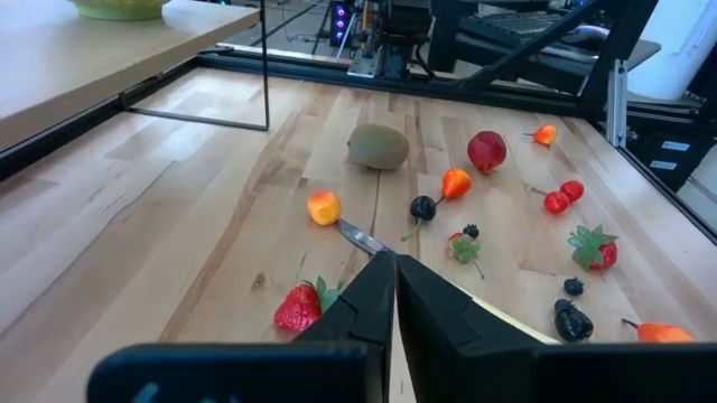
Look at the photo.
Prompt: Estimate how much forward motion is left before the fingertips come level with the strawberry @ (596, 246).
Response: 19.4 centimetres

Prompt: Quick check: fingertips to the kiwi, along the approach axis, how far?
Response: 31.6 centimetres

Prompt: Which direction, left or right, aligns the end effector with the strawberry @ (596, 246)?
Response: Right

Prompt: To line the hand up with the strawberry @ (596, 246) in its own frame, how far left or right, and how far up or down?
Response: Right by 19.9 centimetres / down by 8.9 centimetres

